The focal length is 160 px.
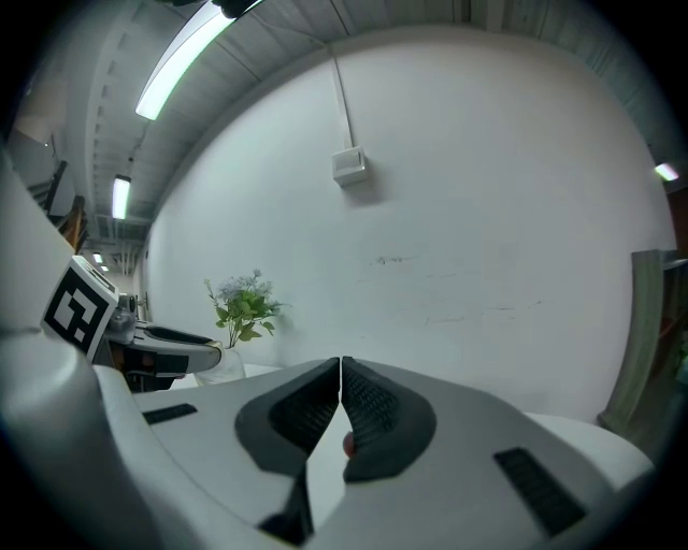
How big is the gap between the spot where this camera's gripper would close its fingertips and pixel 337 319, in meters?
0.312

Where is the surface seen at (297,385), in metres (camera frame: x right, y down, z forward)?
(-0.023, 0.055, 0.072)

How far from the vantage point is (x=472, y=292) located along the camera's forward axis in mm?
294

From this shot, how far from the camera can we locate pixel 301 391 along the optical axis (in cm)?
7.0

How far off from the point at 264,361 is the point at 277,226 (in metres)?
0.477

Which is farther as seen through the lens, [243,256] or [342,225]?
[243,256]

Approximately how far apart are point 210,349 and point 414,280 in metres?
0.376

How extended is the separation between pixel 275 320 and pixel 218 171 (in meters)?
0.915

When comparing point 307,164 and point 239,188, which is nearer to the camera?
point 307,164

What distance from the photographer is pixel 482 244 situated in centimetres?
28.5

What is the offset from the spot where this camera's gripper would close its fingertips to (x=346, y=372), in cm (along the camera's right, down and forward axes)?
(1.0, 0.9, -0.9)

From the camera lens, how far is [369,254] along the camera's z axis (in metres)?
0.382

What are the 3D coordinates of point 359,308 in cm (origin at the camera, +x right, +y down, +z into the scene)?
(4.2, 7.6, 39.0)

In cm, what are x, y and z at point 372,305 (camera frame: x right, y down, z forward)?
(7.1, 6.7, 37.9)

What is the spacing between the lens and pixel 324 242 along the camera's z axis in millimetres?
427

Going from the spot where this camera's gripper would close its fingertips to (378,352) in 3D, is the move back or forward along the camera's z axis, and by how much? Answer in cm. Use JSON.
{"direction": "forward", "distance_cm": 26.4}

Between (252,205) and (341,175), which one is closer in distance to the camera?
(341,175)

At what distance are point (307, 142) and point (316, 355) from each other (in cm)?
68.5

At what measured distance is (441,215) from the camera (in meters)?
0.318

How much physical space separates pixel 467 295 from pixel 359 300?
245mm

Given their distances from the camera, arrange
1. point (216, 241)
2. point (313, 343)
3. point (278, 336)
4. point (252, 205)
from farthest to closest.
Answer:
point (216, 241) → point (252, 205) → point (278, 336) → point (313, 343)

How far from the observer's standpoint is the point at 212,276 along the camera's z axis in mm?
661

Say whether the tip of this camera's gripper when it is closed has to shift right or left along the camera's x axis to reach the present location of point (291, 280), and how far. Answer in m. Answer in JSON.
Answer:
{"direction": "left", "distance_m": 0.143}

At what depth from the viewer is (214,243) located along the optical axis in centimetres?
65.6

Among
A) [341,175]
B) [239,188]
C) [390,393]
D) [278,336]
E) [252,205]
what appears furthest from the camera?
[239,188]

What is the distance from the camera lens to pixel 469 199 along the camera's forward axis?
0.291m

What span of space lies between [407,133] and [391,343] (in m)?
0.547
